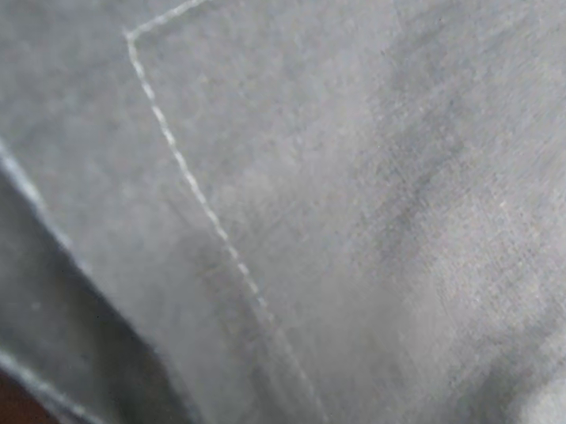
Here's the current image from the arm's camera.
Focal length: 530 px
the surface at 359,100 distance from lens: 9.1 cm
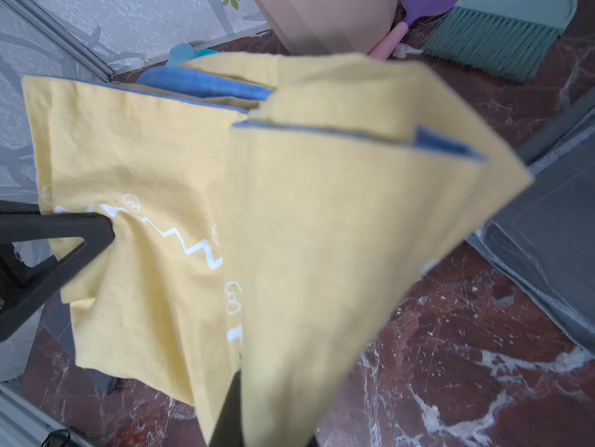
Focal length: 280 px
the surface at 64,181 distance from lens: 14.6 cm
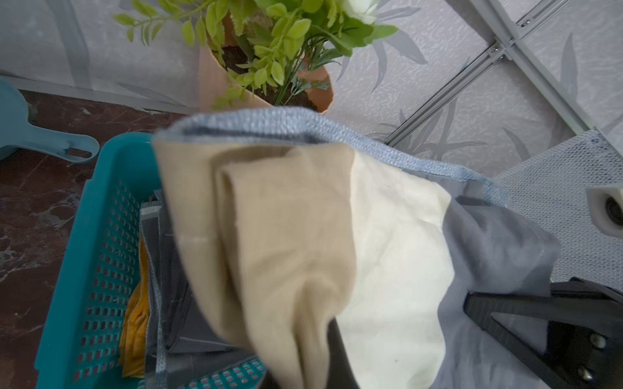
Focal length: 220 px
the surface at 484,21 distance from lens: 49.6 cm
